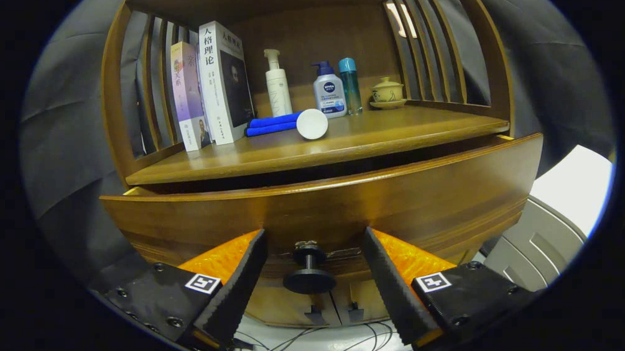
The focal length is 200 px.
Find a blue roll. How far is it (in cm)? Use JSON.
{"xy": [276, 127], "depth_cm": 35.5}
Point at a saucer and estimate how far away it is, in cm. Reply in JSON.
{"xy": [389, 104], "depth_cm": 42.0}
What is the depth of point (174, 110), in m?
0.324
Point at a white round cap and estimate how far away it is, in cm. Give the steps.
Pixel: (312, 123)
Edges: (296, 124), (328, 124)
Size in the image = 328 - 296 = 32 px
True size ≈ 3.6 cm
Distance from the camera = focal length * true size / size in the image = 200 * 3.6 / 32 = 22.5 cm
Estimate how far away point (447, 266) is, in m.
0.074
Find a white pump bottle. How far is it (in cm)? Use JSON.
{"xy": [278, 86], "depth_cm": 40.1}
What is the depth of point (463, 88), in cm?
25.7
